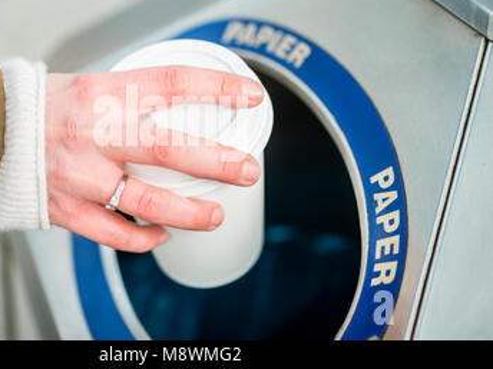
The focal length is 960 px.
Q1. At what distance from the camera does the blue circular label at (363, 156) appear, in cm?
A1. Approximately 52 cm.

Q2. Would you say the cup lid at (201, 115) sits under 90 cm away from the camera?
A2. Yep.

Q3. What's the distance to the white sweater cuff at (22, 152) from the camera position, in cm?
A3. The camera is 50 cm from the white sweater cuff at (22, 152).

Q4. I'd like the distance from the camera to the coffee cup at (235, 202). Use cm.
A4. 52 cm or so.

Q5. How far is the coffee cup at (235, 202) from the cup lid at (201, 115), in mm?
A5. Roughly 56 mm.

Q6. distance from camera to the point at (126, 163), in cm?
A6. The depth is 52 cm.

